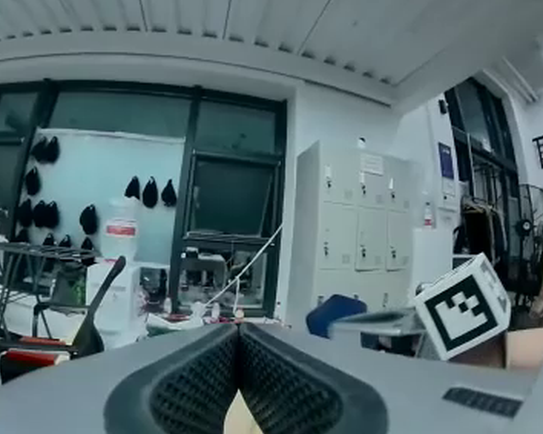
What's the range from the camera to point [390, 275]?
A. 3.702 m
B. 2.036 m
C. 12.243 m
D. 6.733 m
B
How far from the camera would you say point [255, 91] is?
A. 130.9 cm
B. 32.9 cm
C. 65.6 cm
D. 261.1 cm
D
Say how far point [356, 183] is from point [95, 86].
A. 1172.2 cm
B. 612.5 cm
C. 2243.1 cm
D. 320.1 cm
D
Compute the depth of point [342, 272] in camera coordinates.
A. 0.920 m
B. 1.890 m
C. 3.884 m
B
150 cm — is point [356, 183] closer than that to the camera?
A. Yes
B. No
B
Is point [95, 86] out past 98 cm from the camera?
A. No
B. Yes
B
